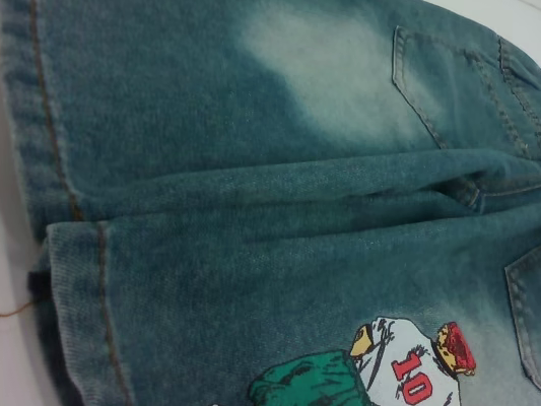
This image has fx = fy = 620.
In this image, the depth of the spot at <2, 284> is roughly 180 mm.
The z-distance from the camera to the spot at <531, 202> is 355 mm.
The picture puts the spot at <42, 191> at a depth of 193 mm.
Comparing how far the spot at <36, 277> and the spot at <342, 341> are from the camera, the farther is the spot at <342, 341>.
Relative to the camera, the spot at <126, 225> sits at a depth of 191 mm.
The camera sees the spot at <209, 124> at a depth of 260 mm.
